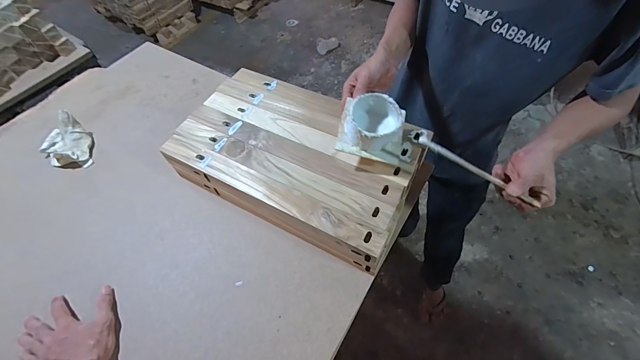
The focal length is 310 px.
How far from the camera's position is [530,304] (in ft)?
4.345

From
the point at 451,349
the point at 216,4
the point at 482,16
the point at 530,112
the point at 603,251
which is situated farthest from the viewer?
the point at 216,4

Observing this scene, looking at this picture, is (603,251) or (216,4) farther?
(216,4)

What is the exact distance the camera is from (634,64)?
455 mm

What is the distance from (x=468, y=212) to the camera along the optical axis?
94.4 cm

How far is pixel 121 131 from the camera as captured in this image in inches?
29.01

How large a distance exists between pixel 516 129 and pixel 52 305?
2225 millimetres

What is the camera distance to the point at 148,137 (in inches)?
28.70

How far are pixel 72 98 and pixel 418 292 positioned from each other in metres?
1.403

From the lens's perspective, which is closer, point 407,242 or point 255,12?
point 407,242

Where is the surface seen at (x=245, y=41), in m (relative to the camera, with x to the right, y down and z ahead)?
(-0.582, -1.079, 2.392)

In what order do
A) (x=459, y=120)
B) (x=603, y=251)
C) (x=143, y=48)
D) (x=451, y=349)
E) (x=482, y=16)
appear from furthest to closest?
(x=603, y=251) → (x=451, y=349) → (x=143, y=48) → (x=459, y=120) → (x=482, y=16)

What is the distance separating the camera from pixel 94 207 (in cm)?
64.5

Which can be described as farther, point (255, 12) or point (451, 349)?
point (255, 12)

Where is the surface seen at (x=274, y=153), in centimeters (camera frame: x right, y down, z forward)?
(-8.4, -5.0, 57.1)

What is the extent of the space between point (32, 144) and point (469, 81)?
96.4 cm

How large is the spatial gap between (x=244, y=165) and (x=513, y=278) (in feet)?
4.563

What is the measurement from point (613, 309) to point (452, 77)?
4.681 feet

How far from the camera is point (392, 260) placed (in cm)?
142.3

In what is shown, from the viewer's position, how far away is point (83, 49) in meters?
1.080

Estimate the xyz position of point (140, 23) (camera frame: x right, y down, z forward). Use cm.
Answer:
(-127.3, -110.9, 217.9)

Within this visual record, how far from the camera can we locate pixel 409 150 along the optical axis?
558 mm

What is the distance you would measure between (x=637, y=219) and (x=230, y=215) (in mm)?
1940
